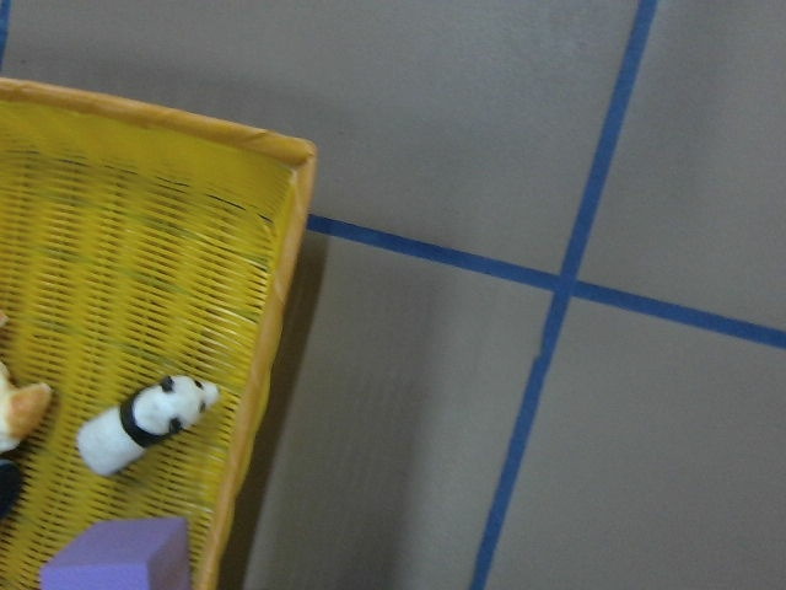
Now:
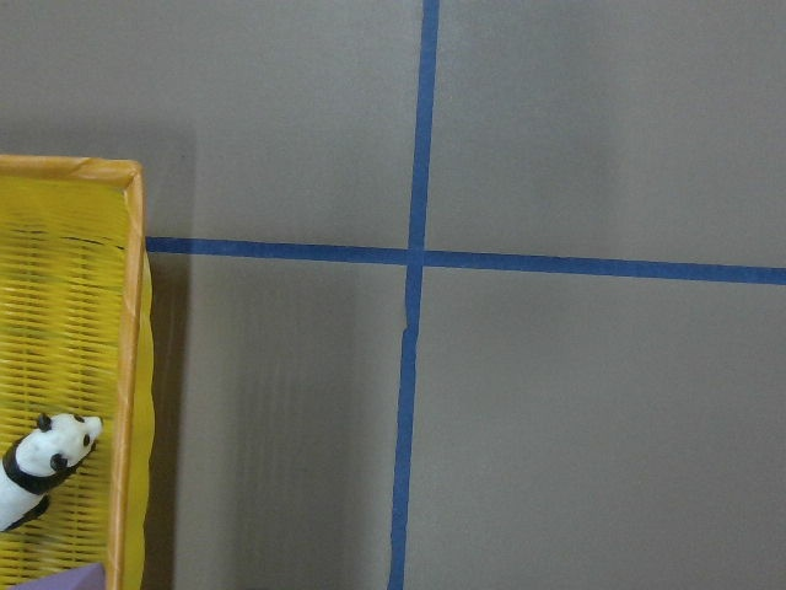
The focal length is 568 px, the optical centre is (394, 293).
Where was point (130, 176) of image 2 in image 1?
[305, 157]
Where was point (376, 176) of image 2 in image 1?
[540, 192]
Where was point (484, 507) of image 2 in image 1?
[579, 553]
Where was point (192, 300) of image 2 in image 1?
[322, 282]
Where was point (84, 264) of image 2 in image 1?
[222, 226]
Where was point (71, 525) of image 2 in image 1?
[164, 476]
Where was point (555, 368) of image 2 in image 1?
[688, 432]
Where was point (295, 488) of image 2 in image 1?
[390, 491]
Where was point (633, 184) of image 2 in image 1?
out of view
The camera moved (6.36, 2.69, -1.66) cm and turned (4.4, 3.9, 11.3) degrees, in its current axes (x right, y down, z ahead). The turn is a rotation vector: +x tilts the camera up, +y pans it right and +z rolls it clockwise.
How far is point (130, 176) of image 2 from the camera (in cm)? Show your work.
Same point in image 1: (305, 157)
Lens distortion: small
With the camera's turn undone = (305, 157) rotated by (-4.4, -3.9, -11.3) degrees = (246, 224)
Disparity in x = 246 - 130 = 116 px
Pixels from centre = 246 - 394 = -148 px
Depth = (focal length * move right - pixels from centre * move ahead) / disparity = (568 * 6.36 - (-148) * (-1.66)) / 116 = (3612.48 - 245.68) / 116 = 3366.8 / 116 = 29.0 cm
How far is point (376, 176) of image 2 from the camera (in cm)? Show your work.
Same point in image 1: (540, 192)
Lens distortion: small
With the camera's turn undone = (540, 192) rotated by (-4.4, -3.9, -11.3) degrees = (480, 215)
Disparity in x = 480 - 376 = 104 px
Pixels from centre = 480 - 394 = 86 px
Depth = (focal length * move right - pixels from centre * move ahead) / disparity = (568 * 6.36 - 86 * (-1.66)) / 104 = (3612.48 - (-142.76)) / 104 = 3755.24 / 104 = 36.1 cm
